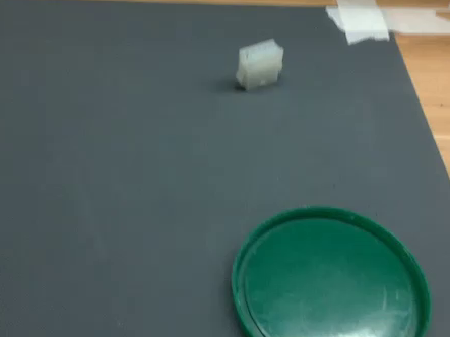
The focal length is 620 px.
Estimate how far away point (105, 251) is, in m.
0.286
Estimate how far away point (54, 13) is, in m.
0.419
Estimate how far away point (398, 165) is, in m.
0.339
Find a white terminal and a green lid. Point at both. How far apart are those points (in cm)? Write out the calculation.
White terminal: at (259, 65), depth ~ 36.5 cm
Green lid: at (329, 293), depth ~ 27.5 cm
Difference in the image plane ~ 11.8 cm
Depth difference = 36.5 - 27.5 = 9.0 cm
Distance = sqrt(difference in the image plane**2 + depth difference**2) = sqrt(11.8**2 + 9.0**2) = 14.8 cm
